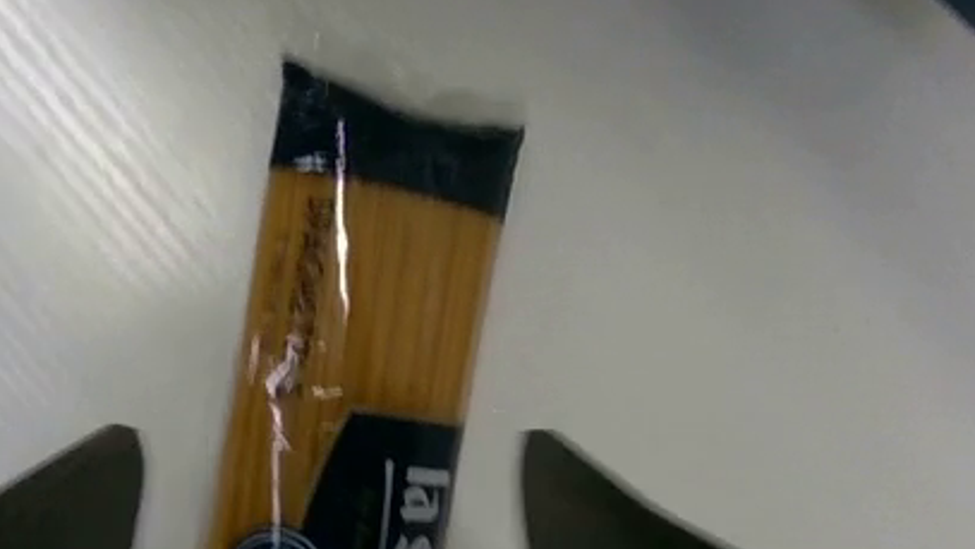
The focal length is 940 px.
Question: How far do I need to slide sideways to line up with the dark-blue label at 377,514? Reply in plain English.
Answer: 0.9 centimetres to the right, approximately.

Question: How far back from the lens is the dark-blue label at 377,514? Reply in plain English.
Answer: The dark-blue label at 377,514 sits about 26.9 centimetres away.

